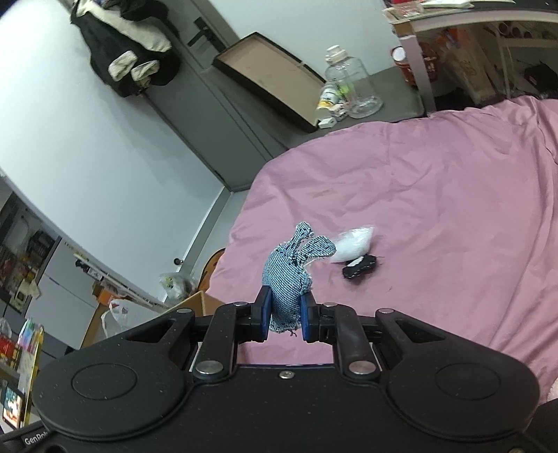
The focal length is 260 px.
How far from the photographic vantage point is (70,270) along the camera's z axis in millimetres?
1684

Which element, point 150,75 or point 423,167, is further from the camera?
point 150,75

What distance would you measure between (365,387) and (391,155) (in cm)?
48.9

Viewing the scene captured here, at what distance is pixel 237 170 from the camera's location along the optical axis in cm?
161.4

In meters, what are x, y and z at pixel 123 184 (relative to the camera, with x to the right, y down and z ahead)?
(-0.867, -0.244, 1.182)

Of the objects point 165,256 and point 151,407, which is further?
point 165,256

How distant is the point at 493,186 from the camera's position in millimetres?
297

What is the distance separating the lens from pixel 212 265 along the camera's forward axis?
1.406 m

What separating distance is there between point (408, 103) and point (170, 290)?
51.58 inches

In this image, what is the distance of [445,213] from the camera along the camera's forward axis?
13.13 inches

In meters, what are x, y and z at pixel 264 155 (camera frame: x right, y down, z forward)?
(-0.122, -0.422, 1.434)

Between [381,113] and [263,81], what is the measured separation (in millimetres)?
396

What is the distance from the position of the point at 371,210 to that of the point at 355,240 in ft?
0.277

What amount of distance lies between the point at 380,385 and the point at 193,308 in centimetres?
42.7

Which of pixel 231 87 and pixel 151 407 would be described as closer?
pixel 151 407

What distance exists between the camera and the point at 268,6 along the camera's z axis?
0.720 meters

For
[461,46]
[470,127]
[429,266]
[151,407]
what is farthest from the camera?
[461,46]

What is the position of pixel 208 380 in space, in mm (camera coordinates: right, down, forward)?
(-18, 35, 52)

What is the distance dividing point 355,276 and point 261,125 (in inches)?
22.33

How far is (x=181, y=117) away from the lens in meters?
1.350

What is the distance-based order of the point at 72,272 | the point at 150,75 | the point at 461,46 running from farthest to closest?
the point at 72,272 > the point at 150,75 > the point at 461,46

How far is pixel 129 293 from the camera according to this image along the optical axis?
1.397 m

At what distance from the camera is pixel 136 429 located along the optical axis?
0.032 m
